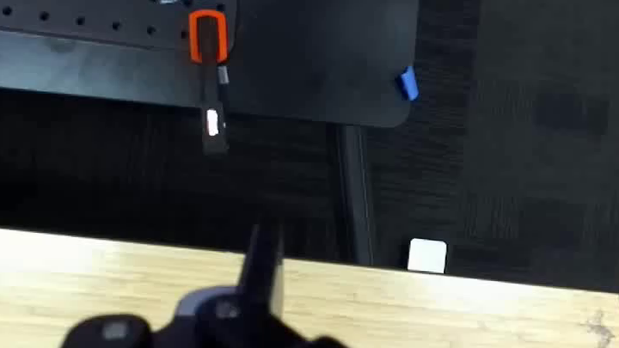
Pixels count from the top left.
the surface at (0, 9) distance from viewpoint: 480 mm
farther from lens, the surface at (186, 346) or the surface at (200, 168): the surface at (200, 168)
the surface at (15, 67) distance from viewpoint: 483 mm
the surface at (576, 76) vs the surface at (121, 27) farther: the surface at (576, 76)
